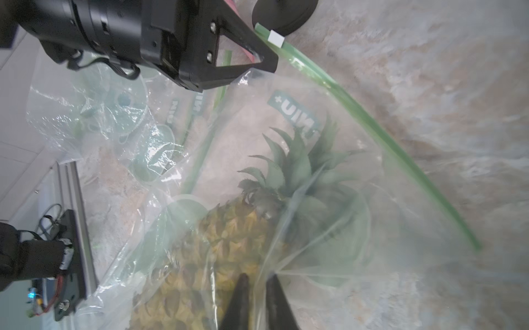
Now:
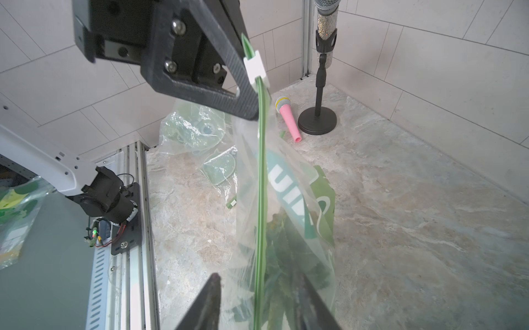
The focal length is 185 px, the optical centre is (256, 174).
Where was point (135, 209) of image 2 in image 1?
[68, 250]
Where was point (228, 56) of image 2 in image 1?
moved
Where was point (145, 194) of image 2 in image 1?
[84, 223]
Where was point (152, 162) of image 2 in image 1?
[83, 173]
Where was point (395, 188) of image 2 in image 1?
[467, 76]
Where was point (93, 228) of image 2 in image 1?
[32, 291]
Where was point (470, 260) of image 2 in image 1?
out of view
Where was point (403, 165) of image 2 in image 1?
[478, 17]
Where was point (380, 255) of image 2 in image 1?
[463, 238]
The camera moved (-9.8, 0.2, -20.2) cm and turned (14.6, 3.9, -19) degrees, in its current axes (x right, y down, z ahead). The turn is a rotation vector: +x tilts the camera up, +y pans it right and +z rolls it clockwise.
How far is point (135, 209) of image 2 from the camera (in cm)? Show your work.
Same point in image 1: (68, 250)
Lens distortion: small, but non-square pixels can throw off triangulation
Depth by eye ~ 50.3 cm
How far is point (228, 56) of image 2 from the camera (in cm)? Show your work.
Same point in image 1: it moved, so can't triangulate
Depth by eye ~ 9.8 cm
